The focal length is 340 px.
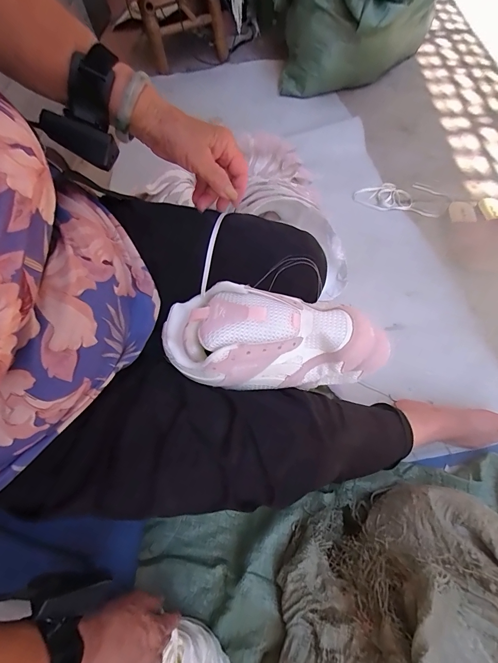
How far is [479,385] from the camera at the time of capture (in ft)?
2.09

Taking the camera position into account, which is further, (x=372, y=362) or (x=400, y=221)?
(x=400, y=221)

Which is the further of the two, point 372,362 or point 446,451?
point 446,451

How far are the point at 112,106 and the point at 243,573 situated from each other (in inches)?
24.16

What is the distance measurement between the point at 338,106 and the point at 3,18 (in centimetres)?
106.5

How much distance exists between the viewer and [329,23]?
100.4 cm

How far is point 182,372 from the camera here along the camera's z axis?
1.216ft

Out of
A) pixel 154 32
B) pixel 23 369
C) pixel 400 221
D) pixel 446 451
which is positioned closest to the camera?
pixel 23 369

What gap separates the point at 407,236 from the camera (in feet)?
2.76

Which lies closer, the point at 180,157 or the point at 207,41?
the point at 180,157

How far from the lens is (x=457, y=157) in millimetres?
1011

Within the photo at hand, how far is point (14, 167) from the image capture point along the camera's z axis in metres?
0.21

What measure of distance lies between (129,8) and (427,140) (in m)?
1.38

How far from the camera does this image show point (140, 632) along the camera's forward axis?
372mm

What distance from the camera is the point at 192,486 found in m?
0.32

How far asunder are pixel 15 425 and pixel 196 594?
449 millimetres

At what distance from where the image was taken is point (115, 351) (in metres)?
0.34

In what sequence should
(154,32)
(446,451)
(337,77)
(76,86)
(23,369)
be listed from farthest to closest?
(154,32) → (337,77) → (446,451) → (76,86) → (23,369)

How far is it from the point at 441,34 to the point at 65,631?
1.99 metres

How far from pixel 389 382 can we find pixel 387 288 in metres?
0.26

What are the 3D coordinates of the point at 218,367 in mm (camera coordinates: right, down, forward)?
(-30, 36, 341)

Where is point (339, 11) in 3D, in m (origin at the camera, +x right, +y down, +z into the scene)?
(0.255, -0.900, 0.964)

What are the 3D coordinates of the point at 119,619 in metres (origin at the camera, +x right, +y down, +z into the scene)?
(-0.138, 0.307, 0.366)
